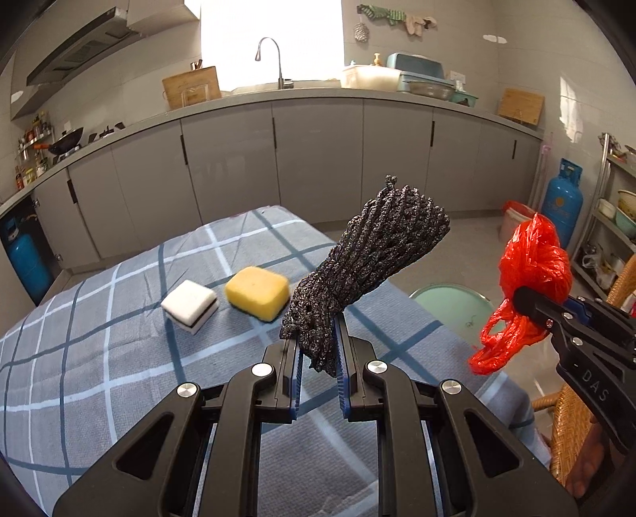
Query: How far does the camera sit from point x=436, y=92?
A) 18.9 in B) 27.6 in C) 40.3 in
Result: C)
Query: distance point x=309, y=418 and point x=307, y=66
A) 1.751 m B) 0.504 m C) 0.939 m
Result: A)
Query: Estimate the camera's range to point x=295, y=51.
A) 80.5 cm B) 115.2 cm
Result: B)
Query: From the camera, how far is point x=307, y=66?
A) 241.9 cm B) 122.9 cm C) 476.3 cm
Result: B)
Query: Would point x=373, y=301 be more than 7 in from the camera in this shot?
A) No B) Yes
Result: B)
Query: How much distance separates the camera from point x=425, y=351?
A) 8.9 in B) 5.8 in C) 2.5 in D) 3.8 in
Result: A)
